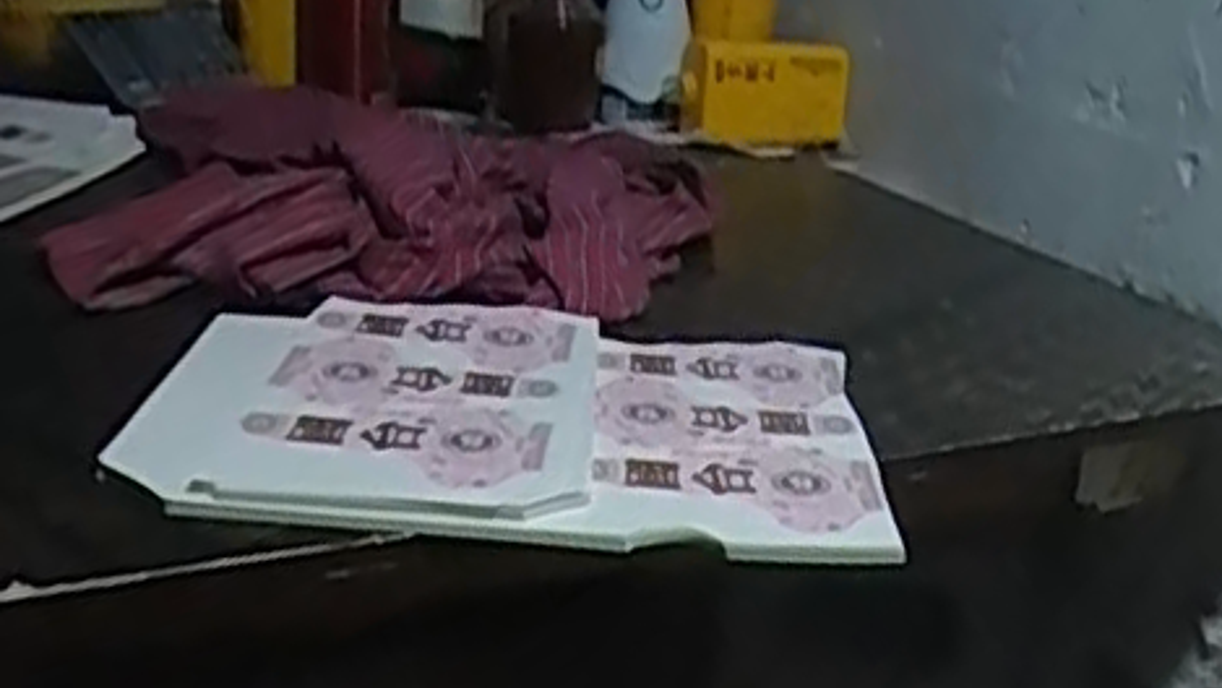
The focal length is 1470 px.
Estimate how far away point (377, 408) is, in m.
0.748
